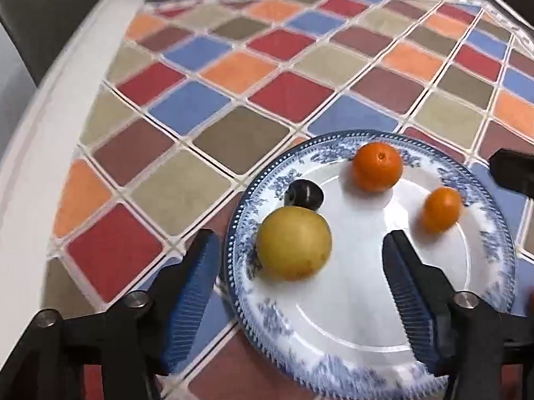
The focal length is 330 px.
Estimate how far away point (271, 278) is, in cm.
20.7
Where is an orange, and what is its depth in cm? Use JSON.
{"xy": [378, 166], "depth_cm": 24.2}
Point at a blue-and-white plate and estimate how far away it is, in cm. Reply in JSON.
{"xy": [332, 331], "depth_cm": 18.8}
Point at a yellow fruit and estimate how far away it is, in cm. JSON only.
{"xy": [294, 238], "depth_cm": 18.7}
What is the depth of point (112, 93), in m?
0.340
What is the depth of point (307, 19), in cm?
45.2
